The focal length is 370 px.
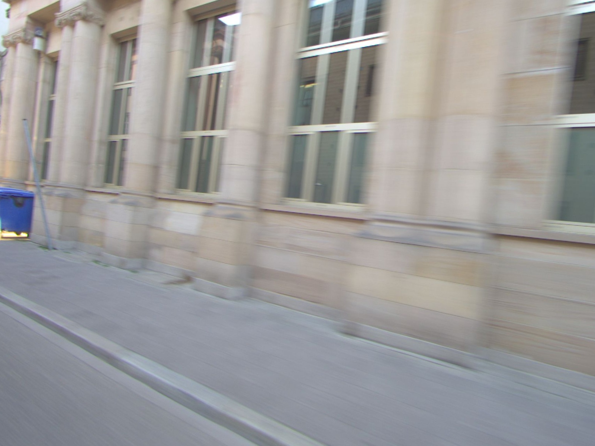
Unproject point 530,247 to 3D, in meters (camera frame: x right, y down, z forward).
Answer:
(2.65, 0.26, 4.01)

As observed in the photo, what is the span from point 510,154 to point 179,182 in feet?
21.5

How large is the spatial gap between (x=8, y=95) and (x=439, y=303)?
14.3 m

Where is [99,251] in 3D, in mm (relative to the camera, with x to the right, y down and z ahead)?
(-4737, 669, 9076)

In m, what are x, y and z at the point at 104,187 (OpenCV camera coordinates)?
(-5.04, -0.88, 9.95)

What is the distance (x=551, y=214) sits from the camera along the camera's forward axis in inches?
165

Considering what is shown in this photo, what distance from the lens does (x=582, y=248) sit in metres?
3.75

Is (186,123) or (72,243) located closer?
(186,123)

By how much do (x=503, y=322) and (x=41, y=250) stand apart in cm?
1022

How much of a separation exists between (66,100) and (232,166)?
264 inches

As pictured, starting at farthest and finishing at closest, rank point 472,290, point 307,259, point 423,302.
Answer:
point 307,259 → point 423,302 → point 472,290

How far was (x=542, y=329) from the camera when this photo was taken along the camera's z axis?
380 cm

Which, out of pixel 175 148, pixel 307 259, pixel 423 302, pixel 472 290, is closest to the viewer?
pixel 472 290

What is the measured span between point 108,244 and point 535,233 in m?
7.92

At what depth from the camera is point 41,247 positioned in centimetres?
964

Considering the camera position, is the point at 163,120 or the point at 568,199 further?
the point at 163,120

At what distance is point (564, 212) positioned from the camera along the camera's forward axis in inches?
163

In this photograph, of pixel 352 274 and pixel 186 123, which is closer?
pixel 352 274

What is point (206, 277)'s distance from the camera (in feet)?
20.8

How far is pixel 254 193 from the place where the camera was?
251 inches

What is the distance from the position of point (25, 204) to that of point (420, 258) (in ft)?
36.4

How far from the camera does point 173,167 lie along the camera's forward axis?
820cm

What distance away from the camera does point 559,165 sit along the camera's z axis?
13.7 feet
